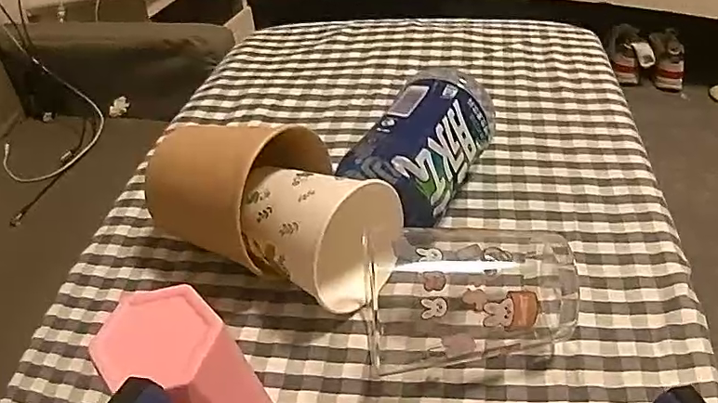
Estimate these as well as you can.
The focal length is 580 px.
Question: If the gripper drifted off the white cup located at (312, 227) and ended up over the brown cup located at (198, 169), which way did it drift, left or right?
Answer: left

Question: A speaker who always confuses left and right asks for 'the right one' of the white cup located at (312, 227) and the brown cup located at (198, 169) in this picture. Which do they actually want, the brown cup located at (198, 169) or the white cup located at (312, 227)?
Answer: the brown cup

